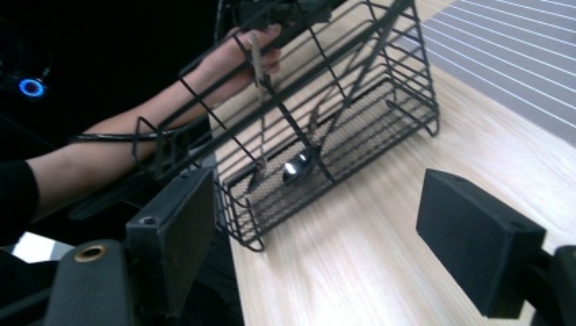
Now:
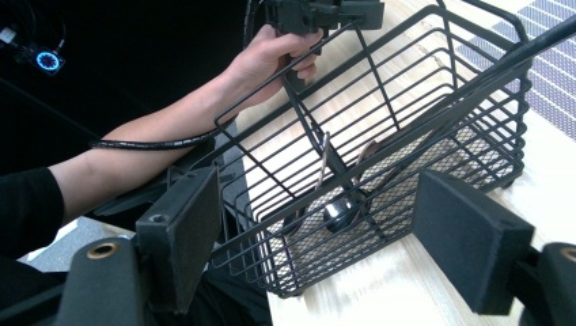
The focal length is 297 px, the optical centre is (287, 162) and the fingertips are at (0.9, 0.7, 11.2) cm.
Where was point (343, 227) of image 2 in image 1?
[299, 181]
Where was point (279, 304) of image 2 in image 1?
[241, 253]
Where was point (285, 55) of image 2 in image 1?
[250, 49]
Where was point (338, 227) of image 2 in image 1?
[296, 182]
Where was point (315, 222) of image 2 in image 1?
[276, 182]
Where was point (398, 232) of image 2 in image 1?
[345, 176]
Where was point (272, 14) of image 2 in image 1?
[238, 16]
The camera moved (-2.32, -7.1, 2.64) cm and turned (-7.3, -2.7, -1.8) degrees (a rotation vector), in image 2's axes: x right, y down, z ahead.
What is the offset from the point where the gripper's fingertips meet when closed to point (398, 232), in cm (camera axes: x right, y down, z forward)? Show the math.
In image 1: (345, 176)
Lens distortion: small
With the camera's turn undone = (345, 176) rotated by (7.3, 2.7, 1.8) degrees = (360, 140)
Parallax in y = 140 - 232 = -92 px
Pixels from centre = 140 - 162 = -22 px
Depth = (focal length · move down - pixels from centre · move ahead) / parallax = (297 · (-7.1) - (-22) · 2.64) / (-92) = (-2108.7 - (-58.08)) / (-92) = -2050.62 / (-92) = 22.3 cm
Right of the camera = (x - centre x) · depth / focal length = (398 - 287) · 22.3 / 297 = 8.3 cm
Down from the camera = (y - centre y) · depth / focal length = (232 - 162) · 22.3 / 297 = 5.3 cm
From the fingertips = (right, down, depth) - fingertips = (8.3, 5.3, 22.3) - (0.9, 0.7, 11.2) = (7.4, 4.6, 11.1) cm
Between the fingers? no
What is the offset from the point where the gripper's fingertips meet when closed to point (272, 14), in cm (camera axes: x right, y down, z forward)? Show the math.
In image 1: (238, 16)
Lens distortion: small
With the camera's turn undone = (238, 16) rotated by (7.3, 2.7, 1.8) degrees = (255, -35)
Parallax in y = -35 - 14 = -49 px
Pixels from centre = -35 - 162 = -197 px
Depth = (focal length · move down - pixels from centre · move ahead) / parallax = (297 · (-7.1) - (-197) · 2.64) / (-49) = (-2108.7 - (-520.08)) / (-49) = -1588.62 / (-49) = 32.4 cm
Right of the camera ≈ -1.7 cm
Down from the camera ≈ -16.4 cm
From the fingertips = (right, down, depth) - fingertips = (-1.7, -16.4, 32.4) - (0.9, 0.7, 11.2) = (-2.6, -17.1, 21.2) cm
Between the fingers? no
